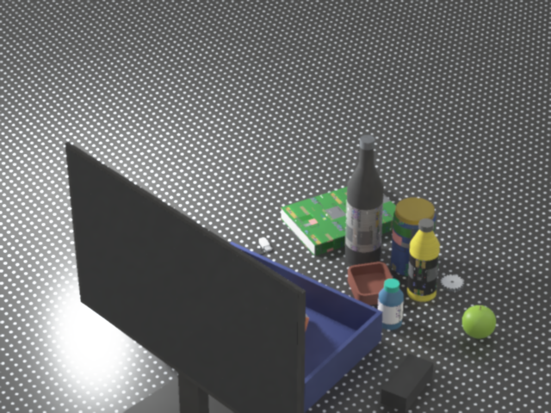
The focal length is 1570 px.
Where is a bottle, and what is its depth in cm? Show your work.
Pixel: (391, 305)
Opposite edges: (378, 304), (402, 304)
Span in the image = 402 − 378 = 24 px
Actual span ≈ 4.8 cm
Distance from the camera = focal length × actual span / span in the image = 1570 × 4.8 / 24 = 314.0 cm
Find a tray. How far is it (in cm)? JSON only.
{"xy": [368, 281], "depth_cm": 328.0}
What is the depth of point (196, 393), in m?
2.866
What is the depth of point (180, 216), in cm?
263.2
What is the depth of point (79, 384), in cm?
303.1
